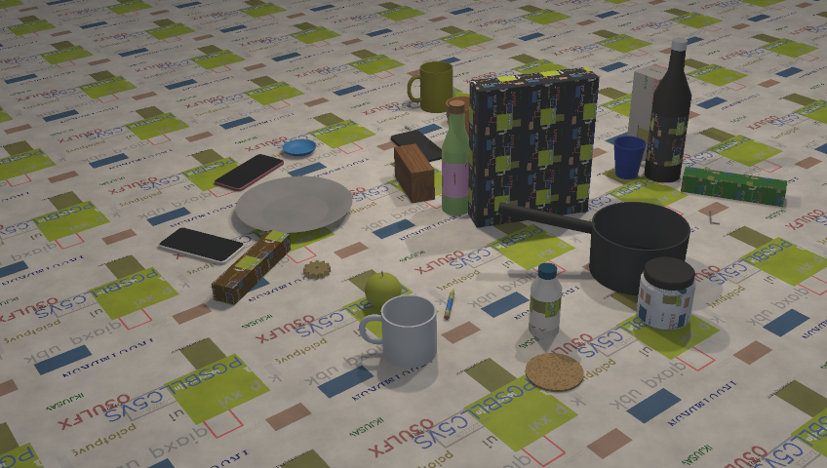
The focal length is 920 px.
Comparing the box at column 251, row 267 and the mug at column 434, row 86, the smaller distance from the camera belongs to the box.
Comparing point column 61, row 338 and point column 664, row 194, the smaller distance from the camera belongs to point column 61, row 338.
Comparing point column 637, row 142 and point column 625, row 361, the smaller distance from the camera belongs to point column 625, row 361.
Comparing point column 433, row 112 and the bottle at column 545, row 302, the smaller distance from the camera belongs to the bottle at column 545, row 302.
